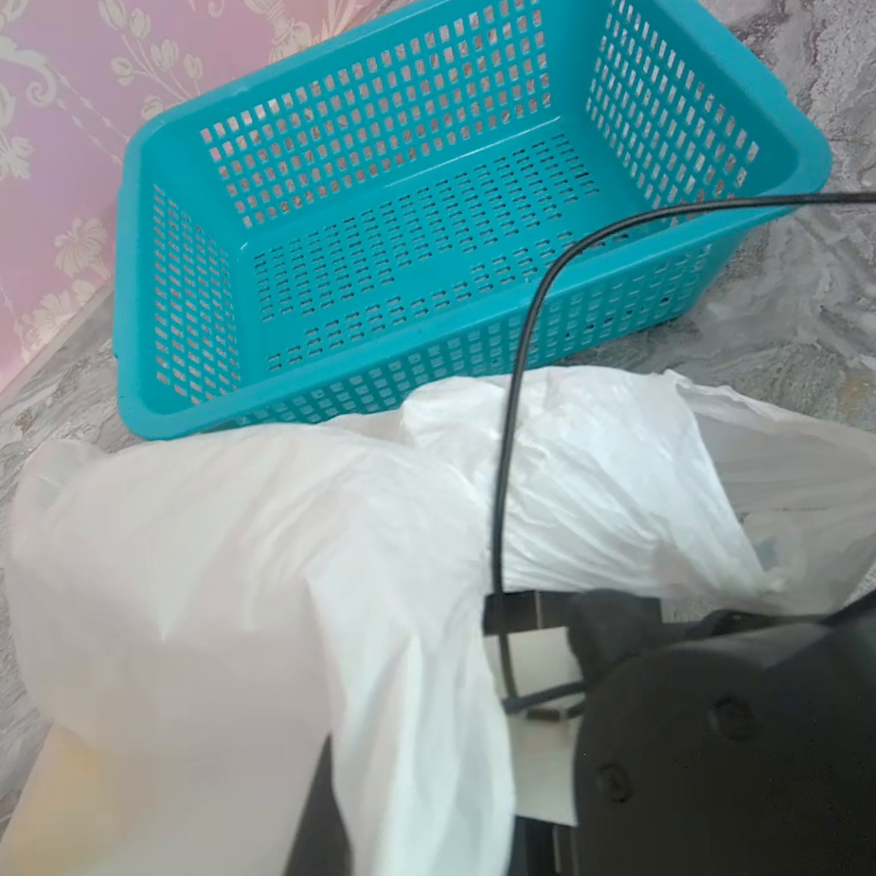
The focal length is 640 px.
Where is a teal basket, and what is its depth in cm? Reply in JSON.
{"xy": [353, 205], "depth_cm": 50.1}
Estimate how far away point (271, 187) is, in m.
0.491
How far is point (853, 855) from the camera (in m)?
0.090
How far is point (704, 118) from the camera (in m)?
0.346
